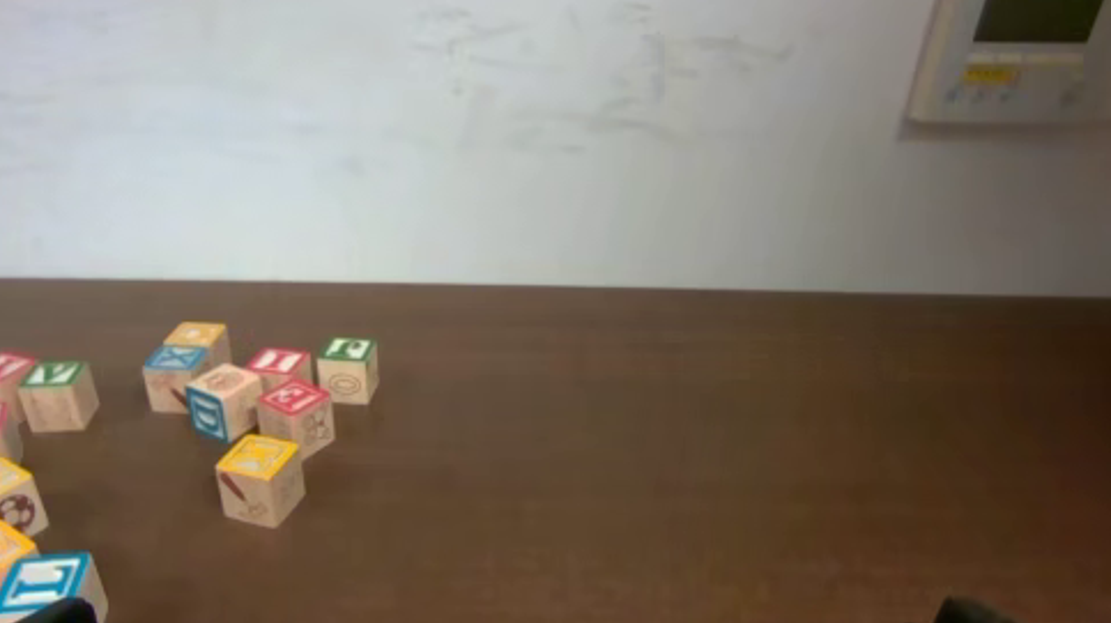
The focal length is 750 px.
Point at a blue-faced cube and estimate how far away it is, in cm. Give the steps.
Pixel: (178, 364)
Endpoints: (175, 345), (175, 412)
Size in the image = 412 − 345 = 67 px
Real size ≈ 4.0 cm
Distance from the camera = focal length × real size ÷ size in the image = 750 × 4.0 ÷ 67 = 44.8 cm
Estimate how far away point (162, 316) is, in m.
0.568
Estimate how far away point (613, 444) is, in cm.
42.6
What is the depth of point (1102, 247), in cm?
60.3
